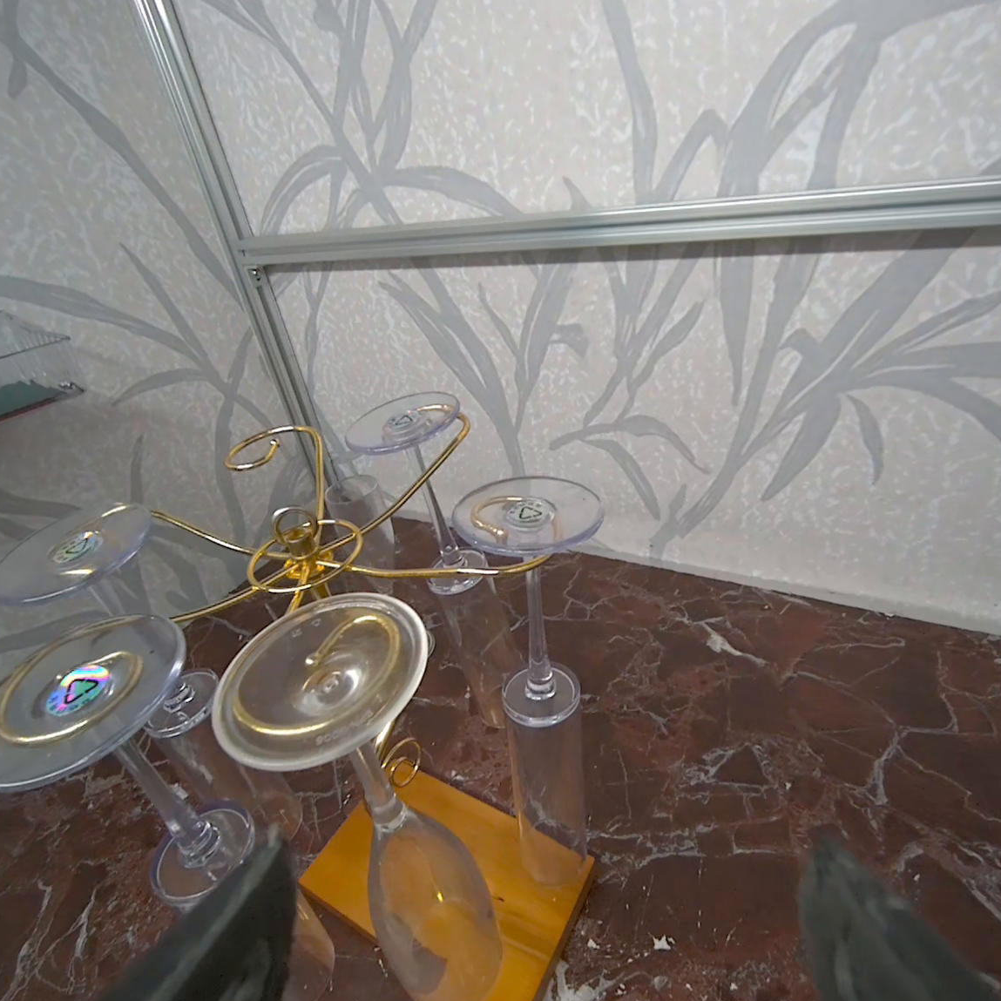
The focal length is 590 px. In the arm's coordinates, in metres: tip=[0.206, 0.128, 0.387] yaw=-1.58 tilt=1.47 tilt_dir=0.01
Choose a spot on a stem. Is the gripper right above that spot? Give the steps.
Stem: at (192, 833)
Spot straight below the gripper: below the image
Error right in the image ≈ -0.178 m
Error up in the image ≈ 0.103 m
Image right, in the arm's axes = (cos(yaw), sin(yaw)) = (cos(-1.58), sin(-1.58)) = (-0.009, -1.000)
Image up, in the arm's axes = (-sin(yaw), cos(yaw)) = (1.000, -0.009)
Move = error right × image right + error up × image up = -0.178 × (-0.009, -1.000) + 0.103 × (1.000, -0.009) = (0.105, 0.177) m
Target = tip + move = (0.206, 0.128) + (0.105, 0.177) = (0.311, 0.305) m
Length of the move = √(0.105² + 0.177²) = 0.206 m
Lined up (within 0.02 m)? 0.206 ≥ 0.02, so no
